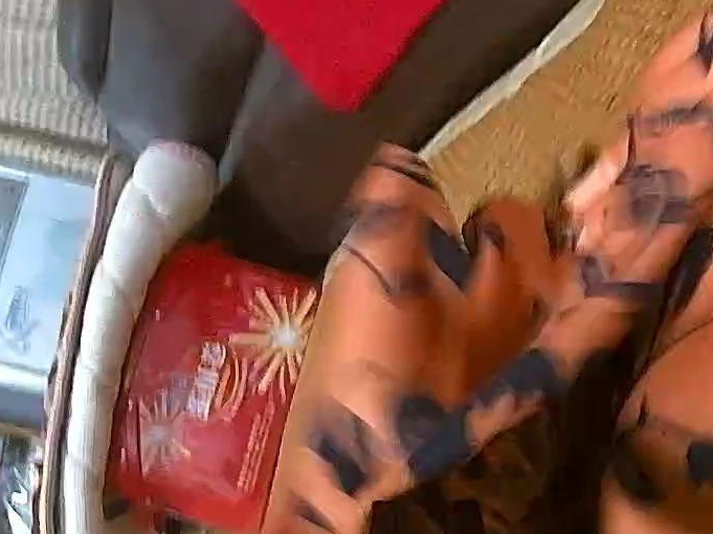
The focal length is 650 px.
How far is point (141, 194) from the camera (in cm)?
58.9
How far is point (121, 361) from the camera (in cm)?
59.7
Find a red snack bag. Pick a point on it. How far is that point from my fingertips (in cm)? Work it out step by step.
Where the fingertips would meet: at (414, 523), depth ≈ 12.9 cm
Red snack bag: at (217, 352), depth ≈ 63.6 cm
Ahead = object depth - fingertip depth = 63.6 - 12.9 = 50.7 cm
Right of the fingertips ≈ -19.5 cm
Down from the fingertips ≈ -2.9 cm
Total distance = √(ahead² + right² + down²) = √(50.7² + (-19.5)² + (-2.9)²) = 54.4 cm
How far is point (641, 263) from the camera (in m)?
0.134
